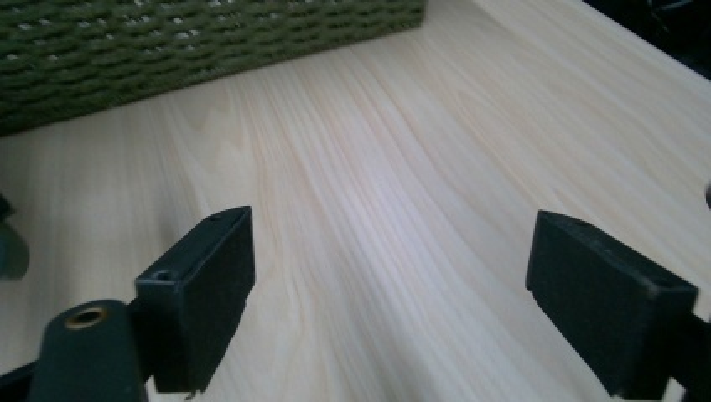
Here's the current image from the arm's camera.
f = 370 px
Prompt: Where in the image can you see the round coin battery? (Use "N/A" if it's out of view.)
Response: N/A

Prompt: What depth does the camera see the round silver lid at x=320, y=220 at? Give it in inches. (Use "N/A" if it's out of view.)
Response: N/A

Prompt: At which pixel can you see the basket wall, and how far away, in inches? (Use "N/A" if it's out of view.)
Response: x=210, y=39, 10.0 inches

